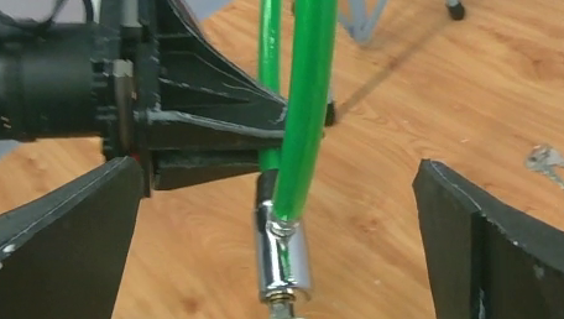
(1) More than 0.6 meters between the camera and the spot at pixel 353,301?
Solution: nope
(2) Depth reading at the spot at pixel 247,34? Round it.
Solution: 0.72 meters
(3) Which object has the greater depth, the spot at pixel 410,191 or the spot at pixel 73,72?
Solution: the spot at pixel 410,191
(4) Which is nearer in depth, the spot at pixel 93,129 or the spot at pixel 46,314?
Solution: the spot at pixel 46,314
